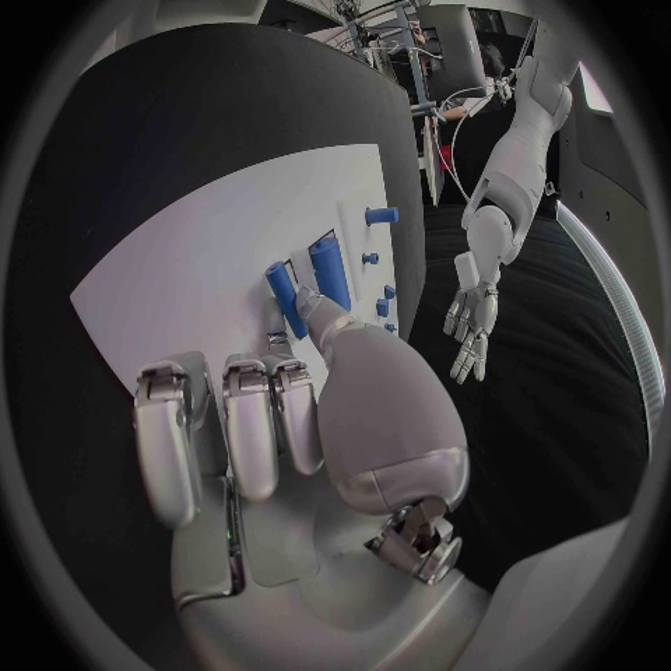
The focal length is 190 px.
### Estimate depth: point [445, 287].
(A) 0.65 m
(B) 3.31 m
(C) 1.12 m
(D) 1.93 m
C

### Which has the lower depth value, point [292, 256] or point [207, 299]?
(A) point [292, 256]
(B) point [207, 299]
B

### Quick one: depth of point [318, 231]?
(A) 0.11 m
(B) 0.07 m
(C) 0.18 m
C

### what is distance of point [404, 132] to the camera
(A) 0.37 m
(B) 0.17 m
A

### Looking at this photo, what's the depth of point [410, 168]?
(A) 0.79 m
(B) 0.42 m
B

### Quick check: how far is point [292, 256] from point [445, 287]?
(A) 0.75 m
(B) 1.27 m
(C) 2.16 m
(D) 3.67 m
B

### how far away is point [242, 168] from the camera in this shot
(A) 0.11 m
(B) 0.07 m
A

